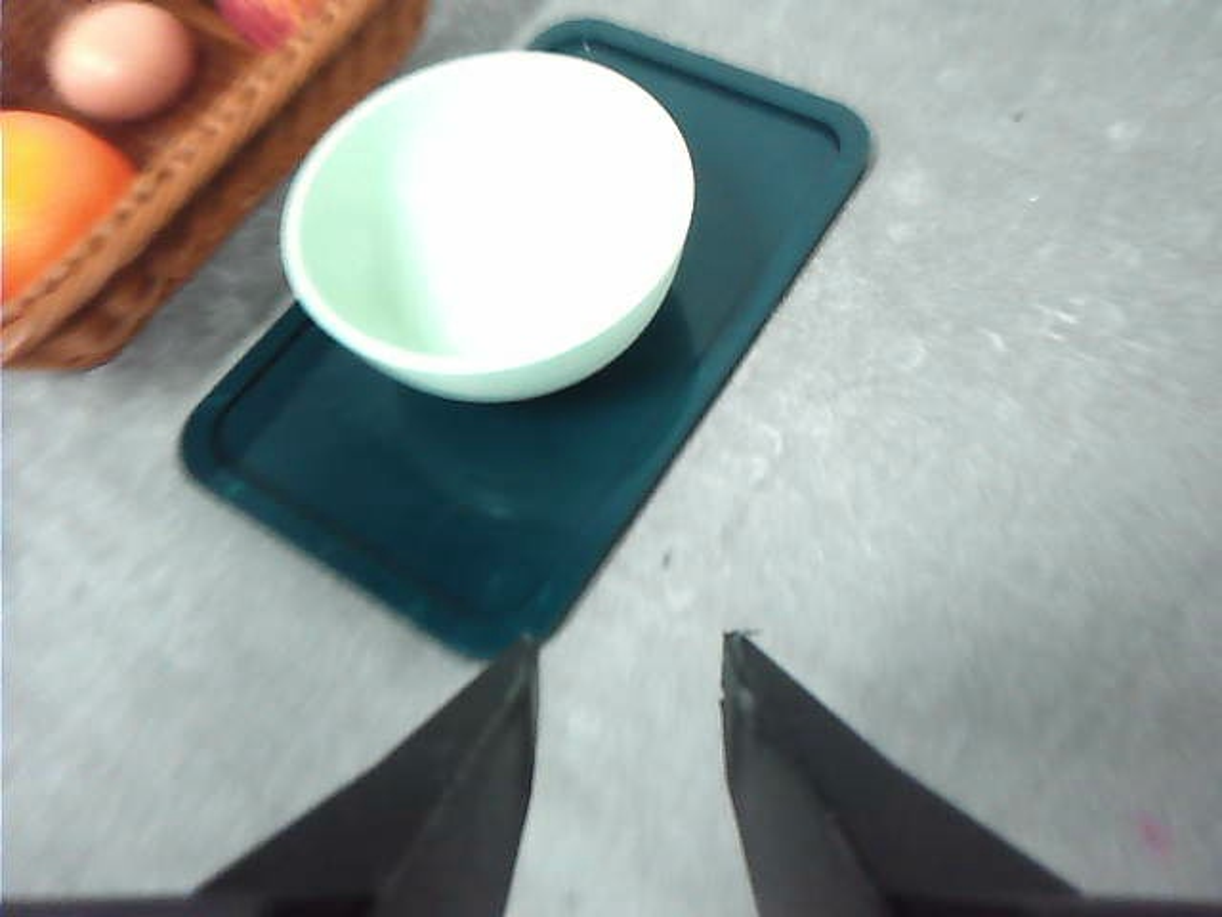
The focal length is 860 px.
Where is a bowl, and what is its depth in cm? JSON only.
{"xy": [485, 224], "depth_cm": 33.3}
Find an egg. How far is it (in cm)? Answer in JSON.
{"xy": [121, 62], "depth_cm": 37.5}
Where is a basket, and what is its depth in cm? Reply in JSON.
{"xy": [222, 148], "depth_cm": 31.3}
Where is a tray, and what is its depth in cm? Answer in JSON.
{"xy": [472, 514], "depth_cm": 29.9}
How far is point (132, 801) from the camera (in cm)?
26.9
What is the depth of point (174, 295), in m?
0.358
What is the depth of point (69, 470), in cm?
32.6
